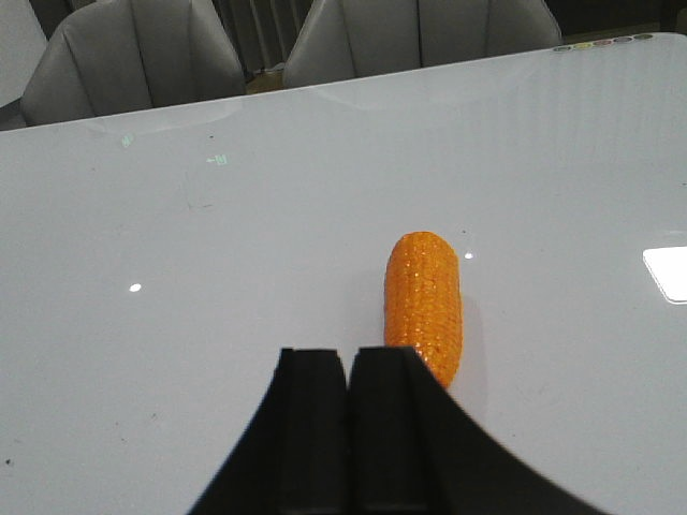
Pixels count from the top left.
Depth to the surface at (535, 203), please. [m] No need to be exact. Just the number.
0.45
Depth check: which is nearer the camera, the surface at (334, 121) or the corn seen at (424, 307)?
corn seen at (424, 307)
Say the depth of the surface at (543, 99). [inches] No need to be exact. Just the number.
25
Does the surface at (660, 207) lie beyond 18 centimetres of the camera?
Yes.
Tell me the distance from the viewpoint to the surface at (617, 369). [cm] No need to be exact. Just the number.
30
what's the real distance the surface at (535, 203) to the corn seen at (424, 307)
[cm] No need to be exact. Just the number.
20
